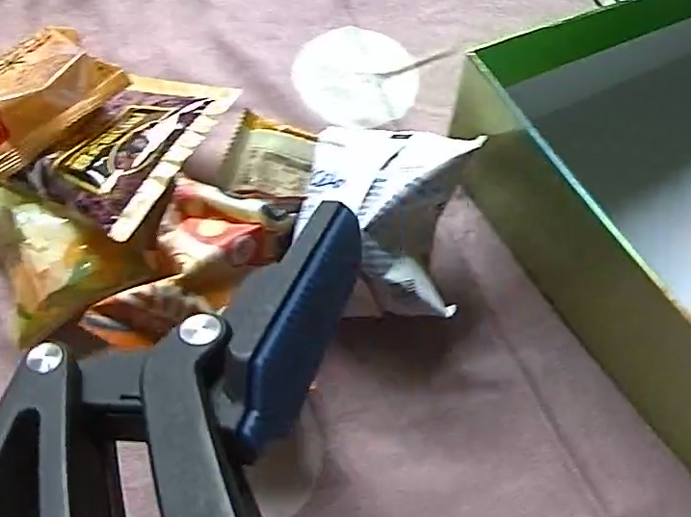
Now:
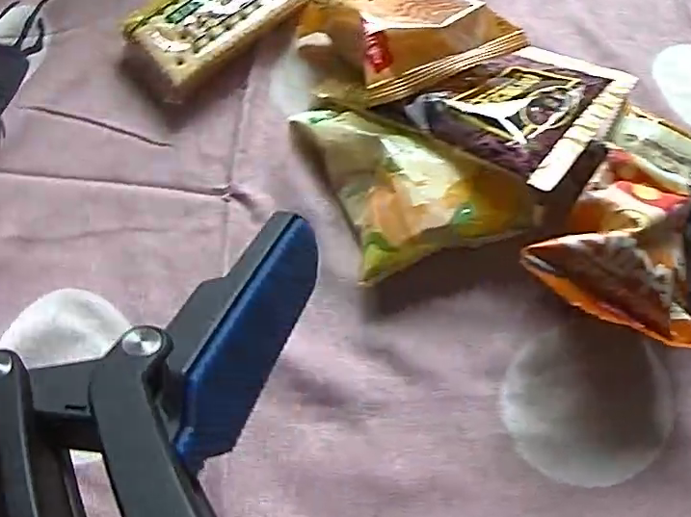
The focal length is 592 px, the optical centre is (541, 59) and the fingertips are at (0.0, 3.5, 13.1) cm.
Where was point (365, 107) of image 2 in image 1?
[7, 180]
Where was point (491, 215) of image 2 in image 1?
[105, 268]
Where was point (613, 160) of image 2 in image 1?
[179, 197]
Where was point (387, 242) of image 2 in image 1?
[26, 310]
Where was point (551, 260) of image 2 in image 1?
[115, 316]
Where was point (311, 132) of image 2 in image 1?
out of view
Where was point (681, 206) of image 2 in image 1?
[247, 237]
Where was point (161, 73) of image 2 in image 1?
out of view
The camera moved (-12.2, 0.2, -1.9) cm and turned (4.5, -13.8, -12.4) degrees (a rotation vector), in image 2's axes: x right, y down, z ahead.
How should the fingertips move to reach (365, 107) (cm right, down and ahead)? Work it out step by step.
Match in image 1: (7, 180)
Lens distortion: too large to triangulate
Depth by eye ≈ 25.0 cm
Right of the camera ≈ -7.7 cm
Down from the camera ≈ 2.1 cm
Offset = (right, down, depth) − fingertips = (-7.7, 2.1, 25.0) − (0.0, 3.5, 13.1) = (-7.7, -1.4, 11.9) cm
If I closed now, would that point be between the fingertips? no
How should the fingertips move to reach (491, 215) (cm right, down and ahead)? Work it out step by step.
Match in image 1: (105, 268)
Lens distortion: too large to triangulate
Depth by eye ≈ 22.6 cm
Right of the camera ≈ -2.0 cm
Down from the camera ≈ 6.1 cm
Offset = (right, down, depth) − fingertips = (-2.0, 6.1, 22.6) − (0.0, 3.5, 13.1) = (-2.0, 2.6, 9.5) cm
If I closed now, would that point be between the fingertips? no
